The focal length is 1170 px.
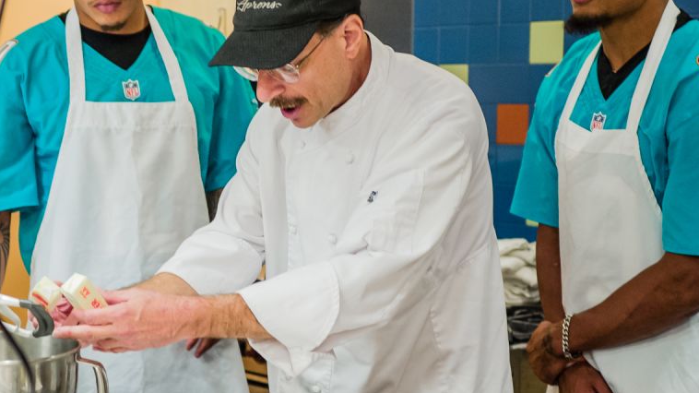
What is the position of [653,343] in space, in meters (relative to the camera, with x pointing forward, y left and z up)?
(2.29, -0.58, -0.28)

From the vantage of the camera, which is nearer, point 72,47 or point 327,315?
point 327,315

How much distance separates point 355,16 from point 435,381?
598 mm

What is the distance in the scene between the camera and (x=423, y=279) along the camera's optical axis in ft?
5.96

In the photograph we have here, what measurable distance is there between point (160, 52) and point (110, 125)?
0.20 metres

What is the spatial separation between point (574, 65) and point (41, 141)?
1.16 m

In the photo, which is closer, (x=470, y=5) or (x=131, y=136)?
(x=131, y=136)

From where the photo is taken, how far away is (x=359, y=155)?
1.90 metres

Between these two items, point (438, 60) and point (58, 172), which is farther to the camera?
point (438, 60)

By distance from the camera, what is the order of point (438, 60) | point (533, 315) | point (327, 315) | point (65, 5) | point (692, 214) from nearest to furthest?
point (327, 315) < point (692, 214) < point (533, 315) < point (438, 60) < point (65, 5)

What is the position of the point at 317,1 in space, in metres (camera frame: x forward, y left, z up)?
(1.76, 0.05, 0.30)

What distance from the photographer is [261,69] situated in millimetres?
1764

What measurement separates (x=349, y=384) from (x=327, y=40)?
0.55m

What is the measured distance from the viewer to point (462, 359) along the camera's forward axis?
6.21 feet

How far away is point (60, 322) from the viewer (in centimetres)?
166

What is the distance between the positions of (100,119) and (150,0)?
239 centimetres

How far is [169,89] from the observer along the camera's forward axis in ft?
7.62

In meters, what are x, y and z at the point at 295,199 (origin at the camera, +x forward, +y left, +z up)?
(1.97, 0.09, -0.01)

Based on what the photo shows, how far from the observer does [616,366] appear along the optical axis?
2.33 metres

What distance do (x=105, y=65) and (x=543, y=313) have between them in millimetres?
1120

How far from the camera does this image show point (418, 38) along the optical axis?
12.5ft

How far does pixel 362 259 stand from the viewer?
5.67 feet

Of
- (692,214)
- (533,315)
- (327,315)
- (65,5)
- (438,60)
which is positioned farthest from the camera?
(65,5)
